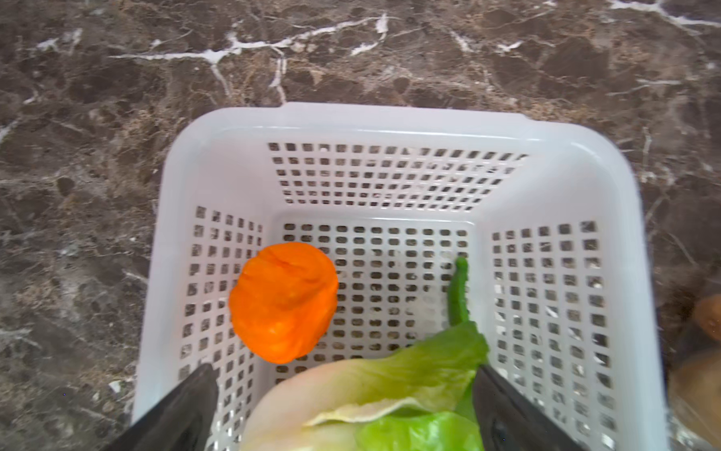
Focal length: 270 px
Give me the range from the camera to the orange round @ (285, 302).
[A] 7.2 cm
[B] 24.1 cm
[C] 16.1 cm
[D] 10.8 cm
[C]
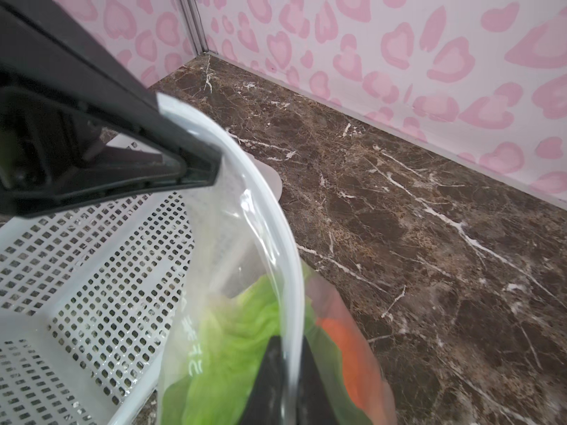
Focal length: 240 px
Give me the range from the camera to the spot at (130, 15).
[A] 29.3 cm
[B] 56.2 cm
[B]
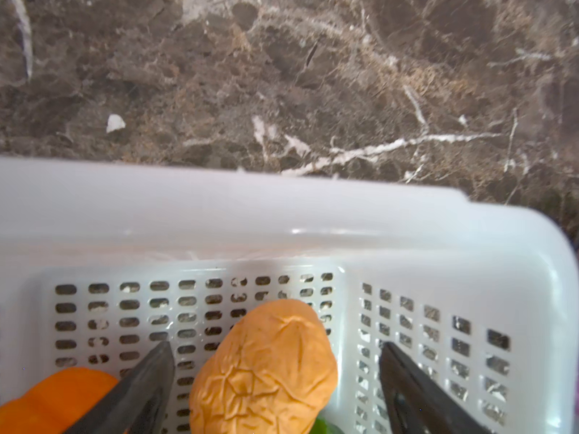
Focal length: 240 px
Give me the range from the camera to the spot at (520, 288).
[A] 4.9 cm
[B] 10.0 cm
[B]
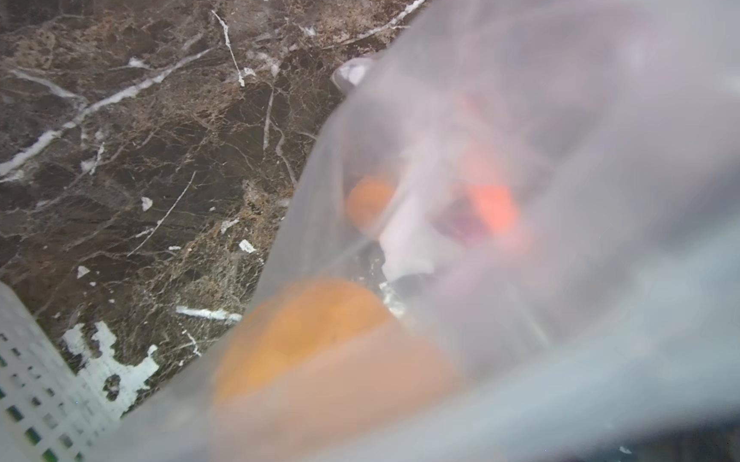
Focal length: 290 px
Give me the range from the camera to the spot at (97, 158).
[A] 18.8 cm
[B] 9.6 cm
[C] 4.9 cm
[D] 36.9 cm
[A]
